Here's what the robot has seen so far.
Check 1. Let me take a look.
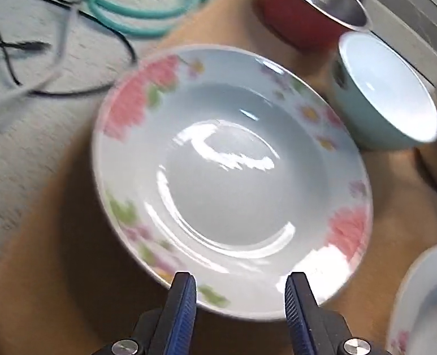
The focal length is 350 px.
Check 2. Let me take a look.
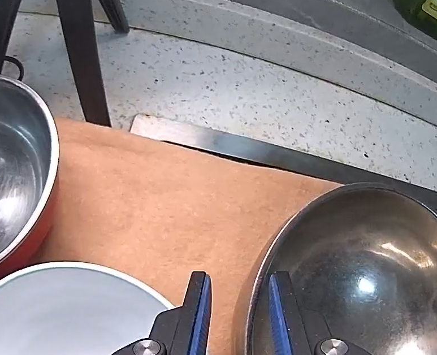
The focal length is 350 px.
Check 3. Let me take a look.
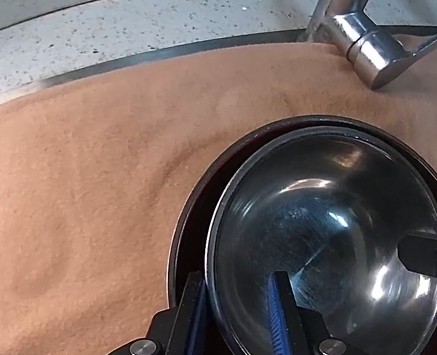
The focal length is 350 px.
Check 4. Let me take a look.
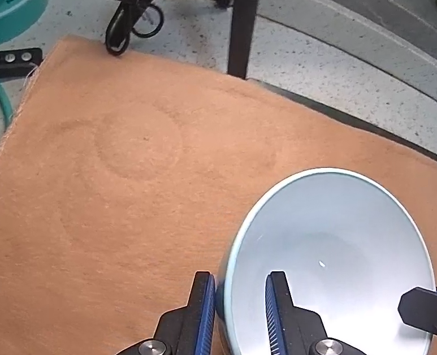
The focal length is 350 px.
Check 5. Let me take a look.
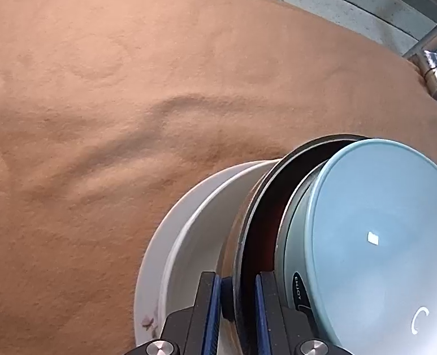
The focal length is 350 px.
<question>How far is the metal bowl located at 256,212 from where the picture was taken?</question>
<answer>12.8 cm</answer>
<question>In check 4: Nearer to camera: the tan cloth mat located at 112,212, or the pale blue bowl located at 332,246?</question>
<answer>the pale blue bowl</answer>
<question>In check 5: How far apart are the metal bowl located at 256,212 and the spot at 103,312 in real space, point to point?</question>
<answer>11.9 cm</answer>
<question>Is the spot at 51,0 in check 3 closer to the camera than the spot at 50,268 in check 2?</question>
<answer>no</answer>
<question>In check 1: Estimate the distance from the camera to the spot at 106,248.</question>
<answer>17.7 cm</answer>
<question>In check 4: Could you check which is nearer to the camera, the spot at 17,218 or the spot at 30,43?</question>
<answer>the spot at 17,218</answer>
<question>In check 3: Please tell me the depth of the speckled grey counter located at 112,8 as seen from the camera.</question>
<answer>30.9 cm</answer>
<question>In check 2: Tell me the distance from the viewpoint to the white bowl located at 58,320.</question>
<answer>12.5 cm</answer>
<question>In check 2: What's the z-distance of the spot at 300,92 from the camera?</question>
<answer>31.7 cm</answer>
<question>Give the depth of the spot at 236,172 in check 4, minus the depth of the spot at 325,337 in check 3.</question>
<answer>13.6 cm</answer>
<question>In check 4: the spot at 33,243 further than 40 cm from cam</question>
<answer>no</answer>
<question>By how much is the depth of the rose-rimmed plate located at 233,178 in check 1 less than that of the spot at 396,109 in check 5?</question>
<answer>12.5 cm</answer>
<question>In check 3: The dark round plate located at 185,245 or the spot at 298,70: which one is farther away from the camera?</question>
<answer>the spot at 298,70</answer>
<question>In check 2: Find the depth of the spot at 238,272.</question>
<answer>19.6 cm</answer>
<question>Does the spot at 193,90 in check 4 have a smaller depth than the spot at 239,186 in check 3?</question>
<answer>no</answer>
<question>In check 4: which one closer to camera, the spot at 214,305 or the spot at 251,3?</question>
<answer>the spot at 214,305</answer>
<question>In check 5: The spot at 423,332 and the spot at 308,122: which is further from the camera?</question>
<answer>the spot at 308,122</answer>
